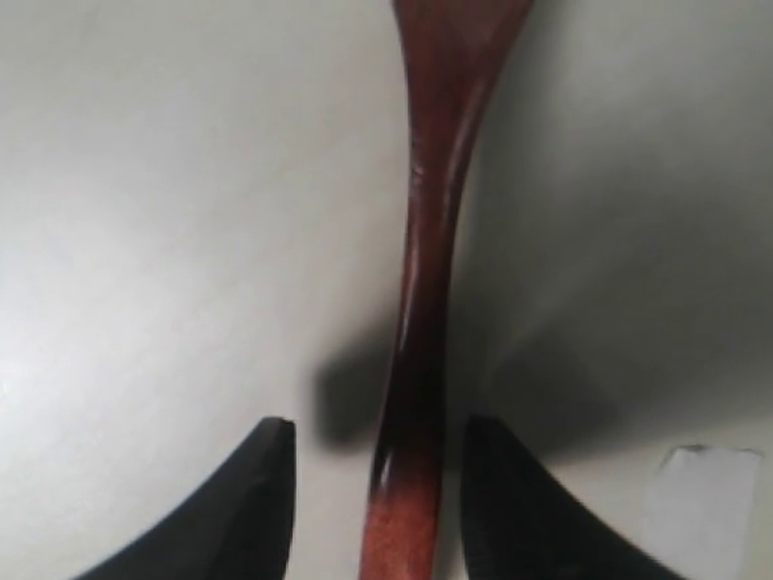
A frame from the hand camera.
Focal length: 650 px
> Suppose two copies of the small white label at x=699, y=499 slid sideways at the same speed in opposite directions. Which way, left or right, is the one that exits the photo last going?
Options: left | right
left
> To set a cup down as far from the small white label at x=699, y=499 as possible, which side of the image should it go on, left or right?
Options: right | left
left
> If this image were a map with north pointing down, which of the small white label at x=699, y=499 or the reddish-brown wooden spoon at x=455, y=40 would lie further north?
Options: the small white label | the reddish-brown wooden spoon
the small white label
